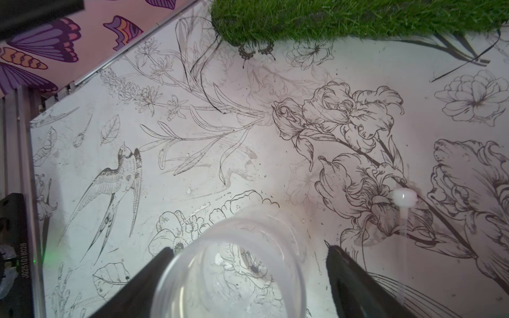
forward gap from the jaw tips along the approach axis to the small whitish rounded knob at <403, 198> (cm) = 6.8
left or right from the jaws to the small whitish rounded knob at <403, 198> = right
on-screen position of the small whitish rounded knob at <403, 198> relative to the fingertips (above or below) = above
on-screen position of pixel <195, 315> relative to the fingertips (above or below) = below
